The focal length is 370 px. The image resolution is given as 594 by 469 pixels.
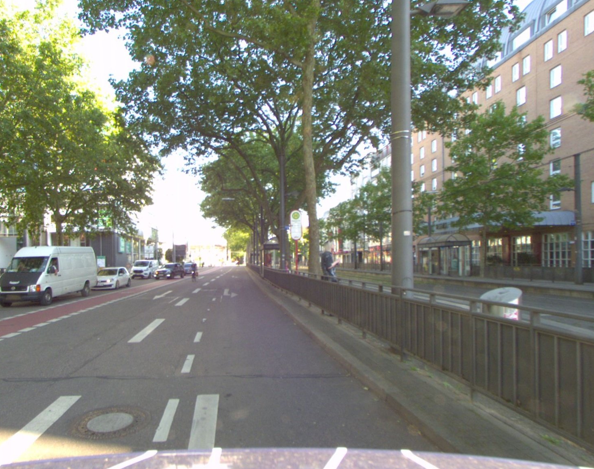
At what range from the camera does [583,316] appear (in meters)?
12.3

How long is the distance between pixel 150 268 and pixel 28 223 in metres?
12.4

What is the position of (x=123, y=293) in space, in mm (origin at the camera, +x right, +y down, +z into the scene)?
(-9897, 3304, 19125)

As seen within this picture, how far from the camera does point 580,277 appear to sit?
20778 mm

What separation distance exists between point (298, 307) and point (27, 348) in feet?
24.9

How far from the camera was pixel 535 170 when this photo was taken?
2799 cm

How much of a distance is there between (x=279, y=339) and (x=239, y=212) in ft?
120

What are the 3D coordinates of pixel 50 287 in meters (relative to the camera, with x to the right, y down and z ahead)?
(-9.94, 2.06, 12.99)

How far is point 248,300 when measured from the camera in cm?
1500

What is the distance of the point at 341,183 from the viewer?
46.2m

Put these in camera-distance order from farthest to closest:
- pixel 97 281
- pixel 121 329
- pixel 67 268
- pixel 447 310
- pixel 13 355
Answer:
pixel 97 281 > pixel 67 268 > pixel 121 329 > pixel 13 355 > pixel 447 310

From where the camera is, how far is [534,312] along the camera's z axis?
1344cm

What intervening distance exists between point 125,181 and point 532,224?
3022 cm

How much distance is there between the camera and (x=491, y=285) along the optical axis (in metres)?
21.8

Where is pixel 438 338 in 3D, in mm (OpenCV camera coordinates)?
(1444, 1131, 4302)

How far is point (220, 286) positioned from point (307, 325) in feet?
50.8

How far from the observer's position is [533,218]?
2619cm

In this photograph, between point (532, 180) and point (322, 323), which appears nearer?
point (322, 323)

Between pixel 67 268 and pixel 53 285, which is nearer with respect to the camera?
pixel 53 285

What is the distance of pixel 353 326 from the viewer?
7.03m

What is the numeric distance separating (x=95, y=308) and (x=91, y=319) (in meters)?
3.07

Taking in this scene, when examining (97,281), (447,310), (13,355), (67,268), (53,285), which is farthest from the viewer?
(97,281)

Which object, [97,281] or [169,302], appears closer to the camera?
[169,302]
